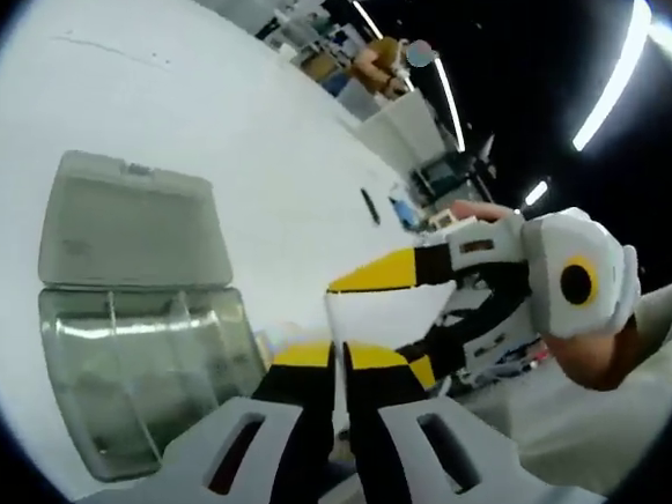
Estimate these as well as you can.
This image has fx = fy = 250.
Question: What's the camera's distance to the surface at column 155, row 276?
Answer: 15.5cm

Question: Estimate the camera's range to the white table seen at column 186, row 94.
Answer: 27.4cm

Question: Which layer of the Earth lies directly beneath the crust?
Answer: The mantle lies directly beneath the Earth's crust.

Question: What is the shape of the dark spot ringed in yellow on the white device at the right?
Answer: The dark spot is round, appearing slightly oval.

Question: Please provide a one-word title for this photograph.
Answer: Workspace

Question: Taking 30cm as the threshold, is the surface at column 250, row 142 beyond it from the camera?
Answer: yes

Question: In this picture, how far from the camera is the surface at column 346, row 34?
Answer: 300.6cm

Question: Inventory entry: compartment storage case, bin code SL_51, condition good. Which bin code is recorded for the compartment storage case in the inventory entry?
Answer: The recorded bin code is SL_51.

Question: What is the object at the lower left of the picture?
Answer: It is an open, translucent plastic box with compartments.

